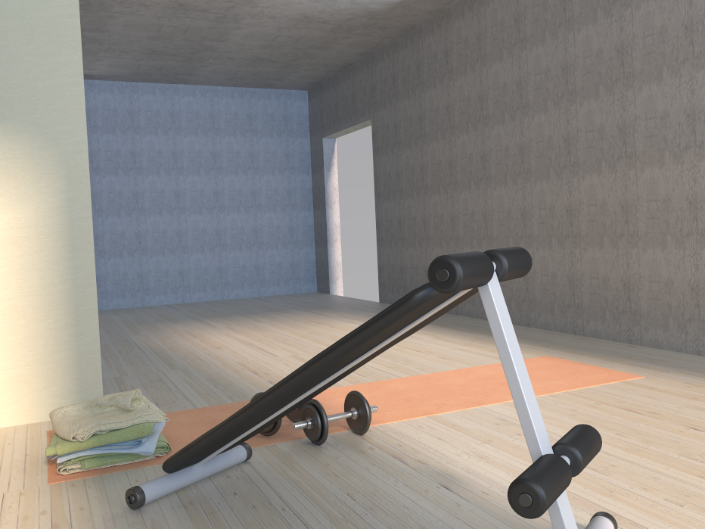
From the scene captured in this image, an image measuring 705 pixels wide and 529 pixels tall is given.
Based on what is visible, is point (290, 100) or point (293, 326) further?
point (290, 100)

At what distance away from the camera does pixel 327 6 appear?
19.0 feet

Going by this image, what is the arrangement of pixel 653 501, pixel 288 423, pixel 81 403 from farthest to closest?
1. pixel 288 423
2. pixel 81 403
3. pixel 653 501

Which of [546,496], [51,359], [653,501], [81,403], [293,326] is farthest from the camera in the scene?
[293,326]

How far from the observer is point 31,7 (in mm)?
3021

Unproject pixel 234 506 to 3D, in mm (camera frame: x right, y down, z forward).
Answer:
(-355, 726, 2014)

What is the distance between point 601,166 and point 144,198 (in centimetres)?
572

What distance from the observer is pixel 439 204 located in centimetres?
632

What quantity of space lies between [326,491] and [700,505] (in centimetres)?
108

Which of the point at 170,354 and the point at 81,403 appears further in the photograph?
the point at 170,354

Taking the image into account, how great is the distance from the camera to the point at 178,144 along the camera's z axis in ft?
27.8

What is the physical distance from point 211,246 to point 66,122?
5618mm

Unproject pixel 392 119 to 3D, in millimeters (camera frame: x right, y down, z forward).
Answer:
(425, -1525, 7039)

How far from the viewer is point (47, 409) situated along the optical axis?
10.1ft

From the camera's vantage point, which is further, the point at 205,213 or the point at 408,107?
the point at 205,213

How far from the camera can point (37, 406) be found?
307 centimetres

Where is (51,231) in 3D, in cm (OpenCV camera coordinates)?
(-139, -15, 308)

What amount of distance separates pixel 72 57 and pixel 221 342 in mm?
2624

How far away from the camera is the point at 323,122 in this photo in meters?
8.74

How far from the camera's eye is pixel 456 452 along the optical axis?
241 cm

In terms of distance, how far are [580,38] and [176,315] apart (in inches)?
188

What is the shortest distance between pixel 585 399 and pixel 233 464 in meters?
1.64

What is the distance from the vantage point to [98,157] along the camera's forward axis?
8.07m
